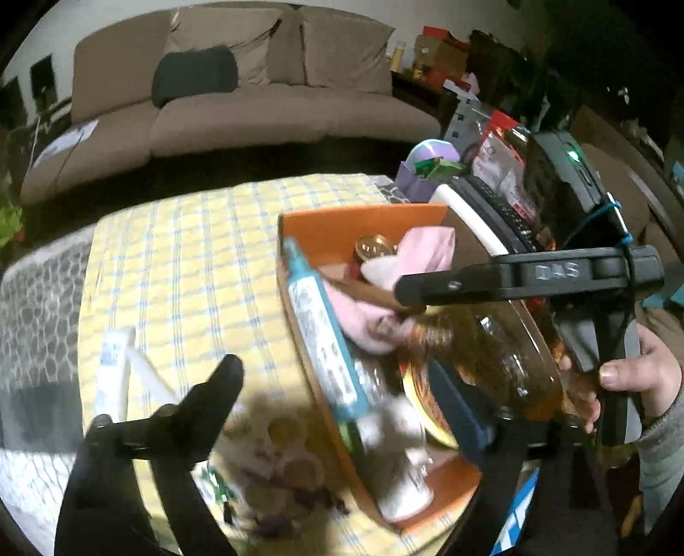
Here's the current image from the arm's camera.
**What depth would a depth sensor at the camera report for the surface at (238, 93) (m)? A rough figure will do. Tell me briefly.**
Roughly 0.81 m from the viewpoint.

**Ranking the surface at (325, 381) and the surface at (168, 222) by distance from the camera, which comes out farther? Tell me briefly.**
The surface at (168, 222).

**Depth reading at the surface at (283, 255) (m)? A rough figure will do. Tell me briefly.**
Looks like 0.24 m.

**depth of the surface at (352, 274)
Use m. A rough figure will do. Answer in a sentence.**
It's 0.30 m away.

